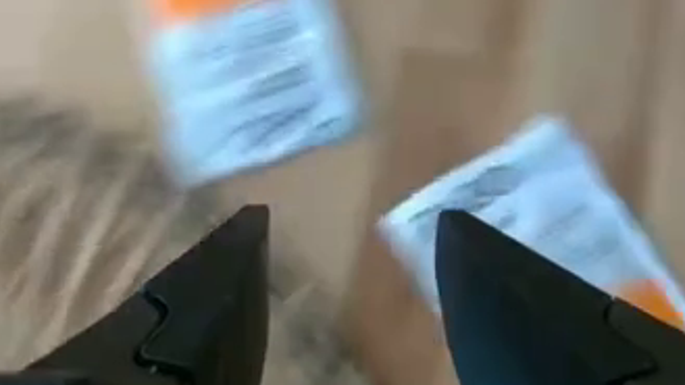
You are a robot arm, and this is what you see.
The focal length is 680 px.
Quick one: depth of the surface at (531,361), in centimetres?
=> 7.7
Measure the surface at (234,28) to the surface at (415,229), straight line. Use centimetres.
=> 9.7
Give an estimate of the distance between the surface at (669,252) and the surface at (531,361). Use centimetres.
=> 16.7
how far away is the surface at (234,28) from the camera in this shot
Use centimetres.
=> 24.0
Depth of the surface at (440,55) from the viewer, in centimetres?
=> 23.6
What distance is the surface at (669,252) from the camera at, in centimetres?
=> 22.2
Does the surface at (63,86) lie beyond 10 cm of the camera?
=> yes
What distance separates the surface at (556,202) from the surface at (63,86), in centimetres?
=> 18.2
